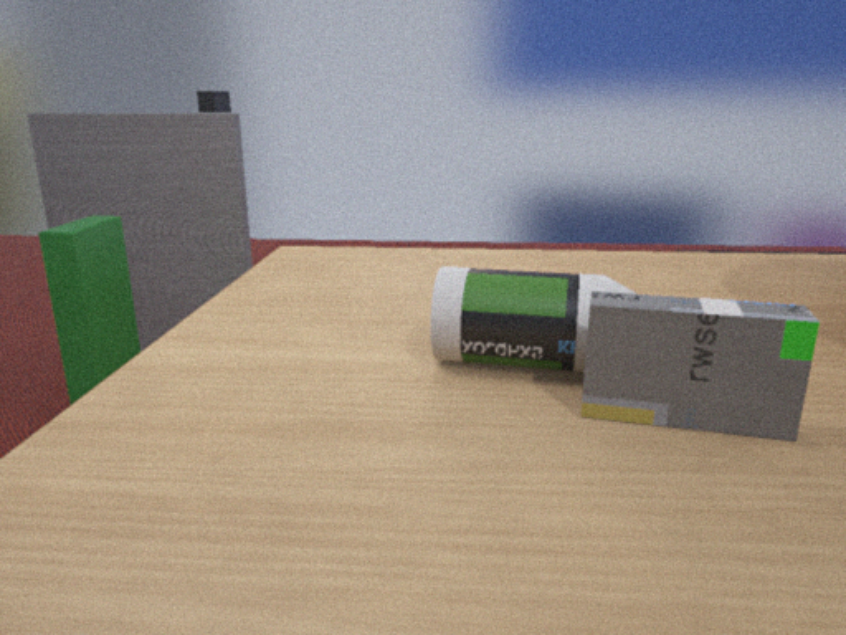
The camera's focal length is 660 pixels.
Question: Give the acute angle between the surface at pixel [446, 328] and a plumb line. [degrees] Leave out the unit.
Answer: 1

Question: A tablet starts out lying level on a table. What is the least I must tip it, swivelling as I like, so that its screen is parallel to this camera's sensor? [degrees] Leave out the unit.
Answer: 72

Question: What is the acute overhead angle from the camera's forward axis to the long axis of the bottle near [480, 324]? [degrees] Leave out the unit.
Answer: 77

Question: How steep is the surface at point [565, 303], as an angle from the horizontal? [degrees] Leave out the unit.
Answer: 50

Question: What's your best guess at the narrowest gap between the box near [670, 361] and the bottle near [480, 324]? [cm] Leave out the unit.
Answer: 1.3

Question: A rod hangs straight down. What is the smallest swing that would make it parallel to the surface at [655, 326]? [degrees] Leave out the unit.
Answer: 0

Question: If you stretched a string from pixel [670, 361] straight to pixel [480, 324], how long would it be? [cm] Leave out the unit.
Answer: 9.1

